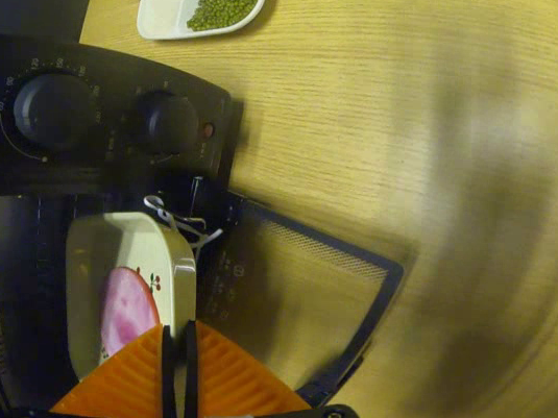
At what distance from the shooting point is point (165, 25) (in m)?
0.248

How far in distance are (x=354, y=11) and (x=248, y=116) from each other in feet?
0.386

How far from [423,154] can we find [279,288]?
141mm

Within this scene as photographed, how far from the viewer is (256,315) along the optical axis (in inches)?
9.82

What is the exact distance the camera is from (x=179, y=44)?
0.259 m

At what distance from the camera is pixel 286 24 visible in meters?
0.207

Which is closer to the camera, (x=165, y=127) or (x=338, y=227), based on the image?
(x=165, y=127)

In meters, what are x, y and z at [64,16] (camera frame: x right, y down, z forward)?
(-0.276, -0.314, 0.320)

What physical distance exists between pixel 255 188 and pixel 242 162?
0.024 metres

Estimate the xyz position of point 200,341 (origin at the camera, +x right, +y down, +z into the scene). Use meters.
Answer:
(-0.028, 0.061, 0.123)

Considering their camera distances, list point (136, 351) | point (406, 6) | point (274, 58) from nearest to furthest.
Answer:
point (136, 351) < point (406, 6) < point (274, 58)

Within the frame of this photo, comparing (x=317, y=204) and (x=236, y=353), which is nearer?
(x=236, y=353)

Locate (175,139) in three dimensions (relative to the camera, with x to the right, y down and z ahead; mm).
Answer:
(-55, -43, 171)

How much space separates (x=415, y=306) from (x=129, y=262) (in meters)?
0.176

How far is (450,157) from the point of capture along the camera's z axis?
172 mm

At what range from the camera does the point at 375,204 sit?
7.92 inches

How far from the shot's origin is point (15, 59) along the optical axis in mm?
90

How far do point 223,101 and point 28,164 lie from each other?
140 millimetres

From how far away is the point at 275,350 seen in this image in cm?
24.4

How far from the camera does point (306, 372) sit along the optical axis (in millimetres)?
232

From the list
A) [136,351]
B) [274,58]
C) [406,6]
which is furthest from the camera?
[274,58]

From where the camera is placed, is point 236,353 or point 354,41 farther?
point 354,41

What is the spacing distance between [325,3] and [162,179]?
177 mm
